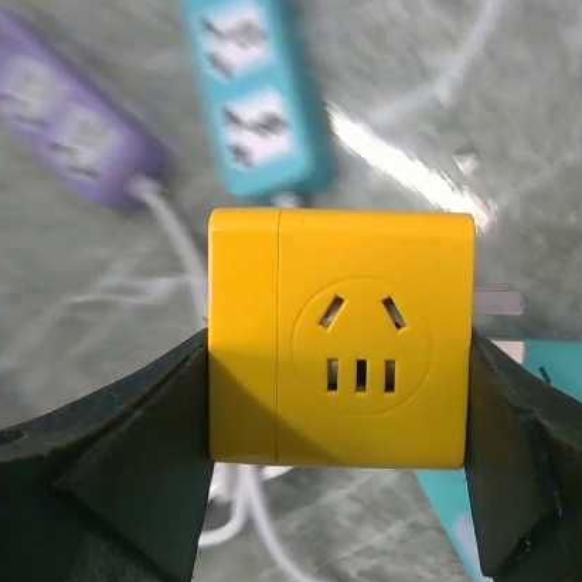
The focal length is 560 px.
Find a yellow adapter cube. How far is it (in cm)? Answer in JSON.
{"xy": [340, 337], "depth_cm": 12.5}
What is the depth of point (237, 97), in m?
0.280
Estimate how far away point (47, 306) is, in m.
0.349
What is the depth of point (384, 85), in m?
0.290
